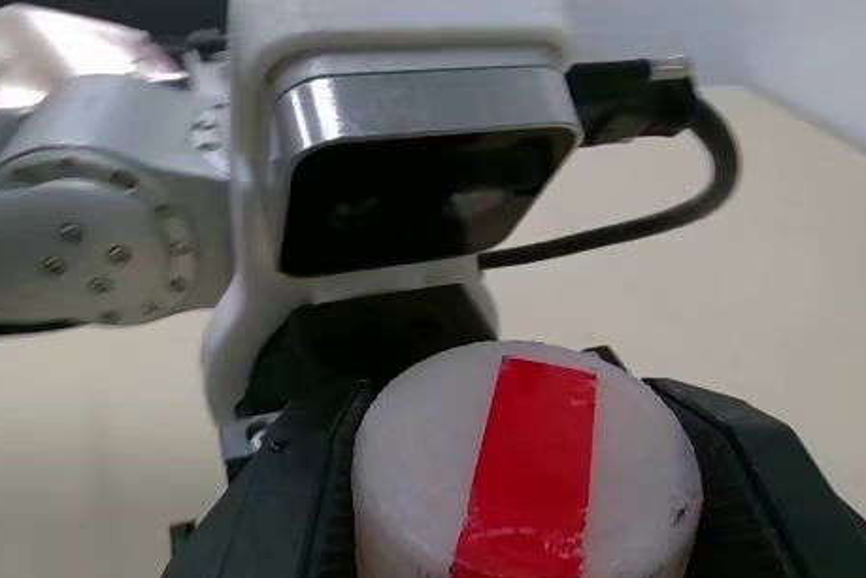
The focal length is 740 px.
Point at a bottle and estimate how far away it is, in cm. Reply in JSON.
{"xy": [527, 482], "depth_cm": 7.6}
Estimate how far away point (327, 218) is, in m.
0.104
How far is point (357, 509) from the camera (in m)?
0.078
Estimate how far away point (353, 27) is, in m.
0.089
